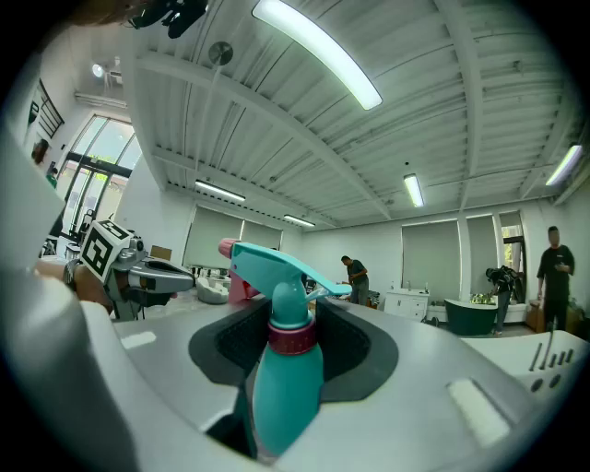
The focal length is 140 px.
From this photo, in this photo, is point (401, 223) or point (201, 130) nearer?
point (201, 130)

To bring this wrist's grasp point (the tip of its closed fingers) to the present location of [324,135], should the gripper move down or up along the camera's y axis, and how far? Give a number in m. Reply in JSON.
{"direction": "up", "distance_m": 1.368}

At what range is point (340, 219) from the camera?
15.858ft

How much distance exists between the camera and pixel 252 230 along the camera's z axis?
209.88 inches

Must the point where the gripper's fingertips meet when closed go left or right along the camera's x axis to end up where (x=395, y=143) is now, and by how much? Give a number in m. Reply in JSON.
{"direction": "right", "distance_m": 1.382}

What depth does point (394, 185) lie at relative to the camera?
2.39m

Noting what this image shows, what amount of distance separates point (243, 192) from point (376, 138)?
3.37 m

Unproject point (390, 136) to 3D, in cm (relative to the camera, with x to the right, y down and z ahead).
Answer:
(125.5, -126.3, 140.9)

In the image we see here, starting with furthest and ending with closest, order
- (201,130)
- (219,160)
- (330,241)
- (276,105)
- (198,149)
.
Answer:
(330,241)
(219,160)
(198,149)
(201,130)
(276,105)

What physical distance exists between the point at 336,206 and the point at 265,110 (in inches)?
122.95

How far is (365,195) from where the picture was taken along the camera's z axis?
8.579 feet

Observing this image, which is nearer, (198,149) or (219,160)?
(198,149)

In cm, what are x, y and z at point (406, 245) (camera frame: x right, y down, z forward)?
(312.8, 36.7, 331.8)

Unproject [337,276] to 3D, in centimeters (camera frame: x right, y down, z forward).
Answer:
(151.6, 154.1, 470.7)

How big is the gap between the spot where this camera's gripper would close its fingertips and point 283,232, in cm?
591.1

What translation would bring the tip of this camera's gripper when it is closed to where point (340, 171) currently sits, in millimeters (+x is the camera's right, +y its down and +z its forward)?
(730, -1019, 1948)

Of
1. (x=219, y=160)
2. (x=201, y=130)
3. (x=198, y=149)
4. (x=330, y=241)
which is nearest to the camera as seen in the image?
(x=201, y=130)

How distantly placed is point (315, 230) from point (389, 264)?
3281 millimetres

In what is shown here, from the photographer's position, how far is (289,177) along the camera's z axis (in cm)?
275.8

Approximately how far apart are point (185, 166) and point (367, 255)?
530.0cm

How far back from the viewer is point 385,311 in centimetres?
278.0

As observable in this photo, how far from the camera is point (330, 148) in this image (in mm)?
1829

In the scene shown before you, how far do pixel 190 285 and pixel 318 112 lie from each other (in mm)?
1919

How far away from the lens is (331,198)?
134.48 inches

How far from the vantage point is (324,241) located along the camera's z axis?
553.0cm

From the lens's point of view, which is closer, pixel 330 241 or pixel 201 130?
pixel 201 130

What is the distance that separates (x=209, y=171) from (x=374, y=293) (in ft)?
16.52
